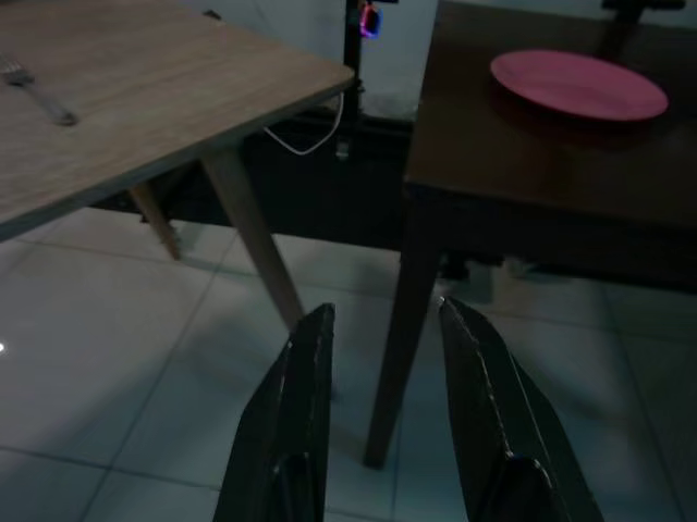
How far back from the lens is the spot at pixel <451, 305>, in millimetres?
104 mm

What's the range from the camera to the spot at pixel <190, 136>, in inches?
15.6 in

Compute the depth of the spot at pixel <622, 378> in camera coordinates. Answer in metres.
0.999 m

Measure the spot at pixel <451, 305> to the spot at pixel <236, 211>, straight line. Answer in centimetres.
47.9 cm

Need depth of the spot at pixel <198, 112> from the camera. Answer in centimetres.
42.8 cm

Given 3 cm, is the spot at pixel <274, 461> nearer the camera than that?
No

